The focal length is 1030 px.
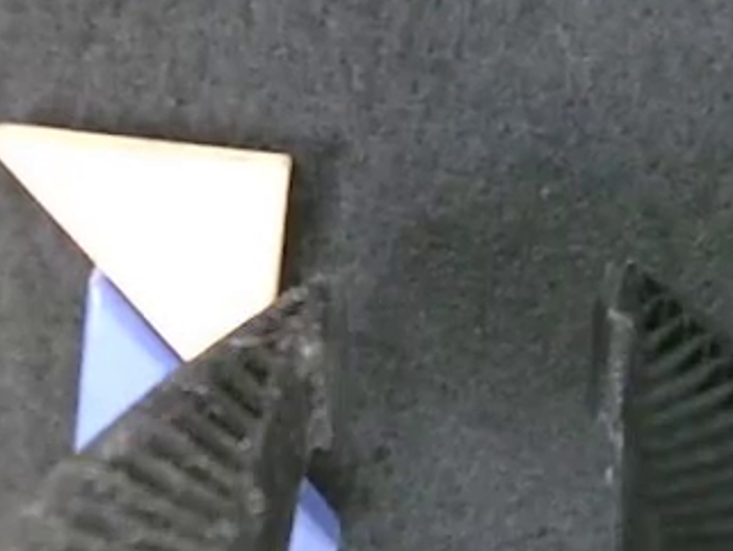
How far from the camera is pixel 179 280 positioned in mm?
127

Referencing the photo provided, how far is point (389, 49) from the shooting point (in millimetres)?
124

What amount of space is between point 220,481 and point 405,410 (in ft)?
0.151

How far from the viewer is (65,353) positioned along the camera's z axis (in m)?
0.139

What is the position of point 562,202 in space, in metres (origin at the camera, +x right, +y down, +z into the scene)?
(0.025, -0.009, 0.131)

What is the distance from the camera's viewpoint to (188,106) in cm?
12.7

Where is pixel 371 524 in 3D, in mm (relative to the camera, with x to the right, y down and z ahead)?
(1, 34, 147)

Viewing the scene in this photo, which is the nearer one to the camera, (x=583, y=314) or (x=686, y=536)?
(x=686, y=536)

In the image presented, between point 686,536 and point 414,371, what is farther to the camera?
point 414,371

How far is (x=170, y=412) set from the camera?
0.106 meters

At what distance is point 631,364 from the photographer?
10.9cm

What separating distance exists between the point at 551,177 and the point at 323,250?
0.031 m

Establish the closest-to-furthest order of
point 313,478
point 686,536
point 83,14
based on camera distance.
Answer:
point 686,536
point 83,14
point 313,478

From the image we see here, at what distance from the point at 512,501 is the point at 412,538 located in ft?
0.049

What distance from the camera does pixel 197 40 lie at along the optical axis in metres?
0.124

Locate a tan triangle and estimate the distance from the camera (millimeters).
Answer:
(174, 216), 124 millimeters

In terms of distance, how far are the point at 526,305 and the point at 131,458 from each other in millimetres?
57

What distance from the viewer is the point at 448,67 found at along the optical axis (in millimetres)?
125
